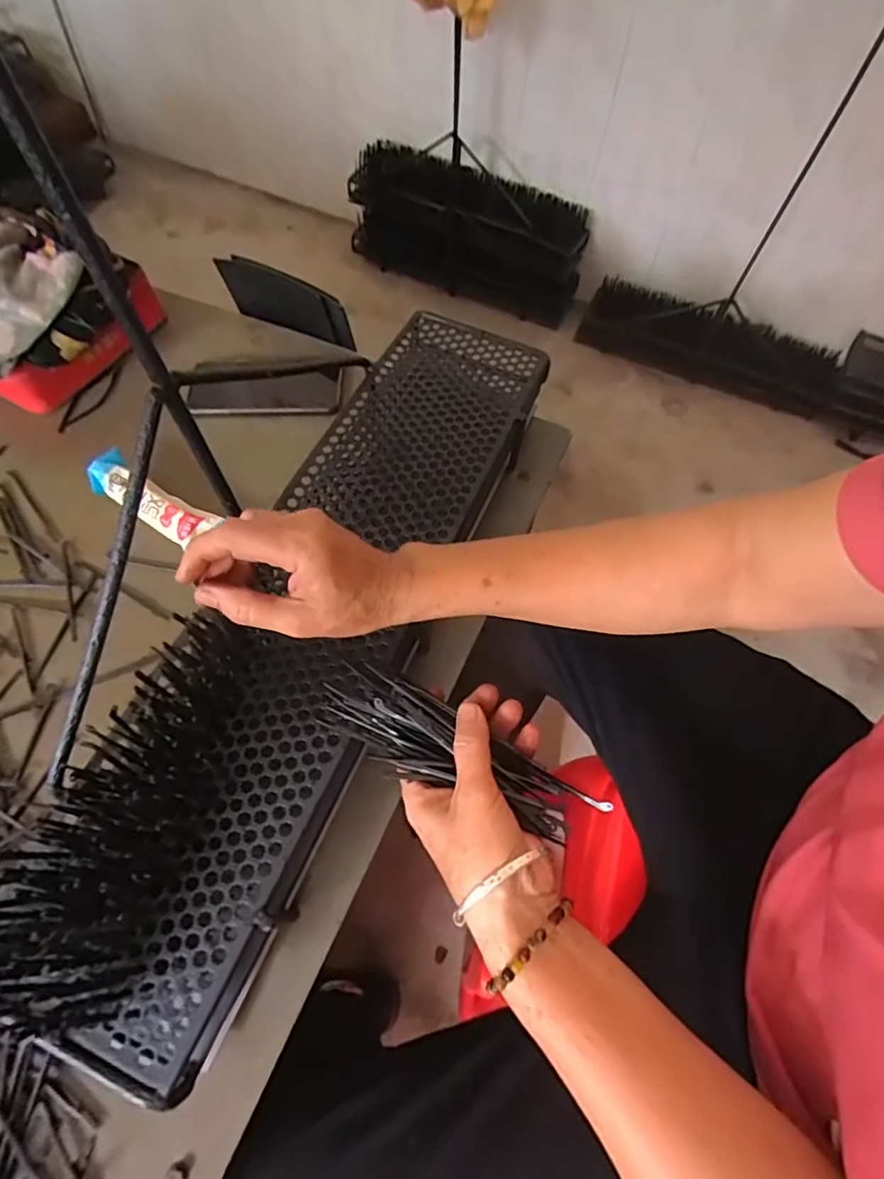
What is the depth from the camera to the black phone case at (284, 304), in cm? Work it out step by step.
Edge pixels: (213, 260), (356, 351)
Real size parallel to the image plane ≈ 19.0 cm
Size in the image = √((356 - 213)² + (351 - 260)²) = 169 px
Focal length ≈ 570 px
Distance from the camera = focal length · real size / size in the image = 570 · 19.0 / 169 = 64.1 cm
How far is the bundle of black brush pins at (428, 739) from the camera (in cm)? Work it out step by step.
Edge pixels: (324, 686), (566, 834)
Real size parallel to the image plane ≈ 17.6 cm
Size in the image = √((566 - 324)² + (834 - 686)²) = 284 px
Distance from the camera = focal length · real size / size in the image = 570 · 17.6 / 284 = 35.3 cm
